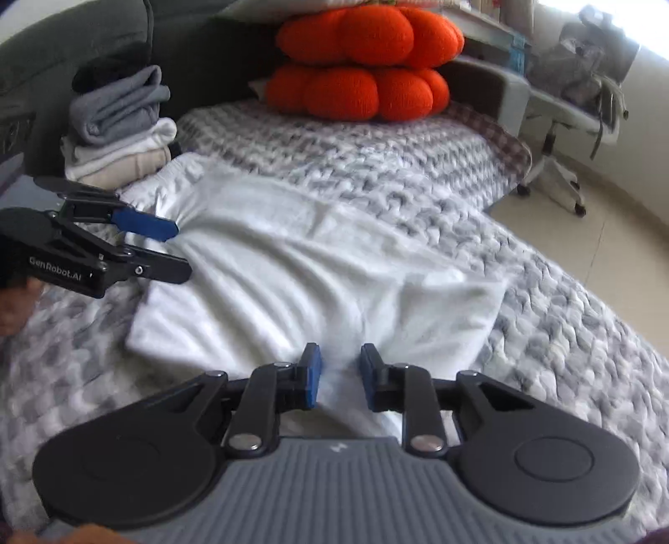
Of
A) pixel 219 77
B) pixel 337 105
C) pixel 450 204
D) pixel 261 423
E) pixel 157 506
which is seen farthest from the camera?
pixel 219 77

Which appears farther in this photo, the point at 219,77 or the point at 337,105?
the point at 219,77

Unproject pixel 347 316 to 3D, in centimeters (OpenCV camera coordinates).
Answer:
(0.7, 2.2, 17.4)

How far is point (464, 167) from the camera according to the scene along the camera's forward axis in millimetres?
469

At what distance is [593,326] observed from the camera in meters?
0.177

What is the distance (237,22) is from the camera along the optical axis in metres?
0.524

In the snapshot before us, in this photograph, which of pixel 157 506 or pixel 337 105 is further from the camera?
pixel 337 105

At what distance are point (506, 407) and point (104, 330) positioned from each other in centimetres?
21.9

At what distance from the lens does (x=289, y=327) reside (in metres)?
0.164

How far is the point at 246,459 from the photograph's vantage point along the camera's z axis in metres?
0.050

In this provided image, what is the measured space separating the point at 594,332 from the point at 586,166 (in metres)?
1.986

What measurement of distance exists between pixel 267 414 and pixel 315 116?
54.2 cm

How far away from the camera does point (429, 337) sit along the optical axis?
0.159 meters

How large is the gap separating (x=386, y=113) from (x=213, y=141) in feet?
0.946

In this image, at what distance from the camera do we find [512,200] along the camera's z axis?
1.111 m

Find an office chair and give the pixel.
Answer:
[577, 105]

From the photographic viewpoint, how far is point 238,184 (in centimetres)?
27.4

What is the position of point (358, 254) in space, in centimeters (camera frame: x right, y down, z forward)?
(1.5, -1.6, 20.9)
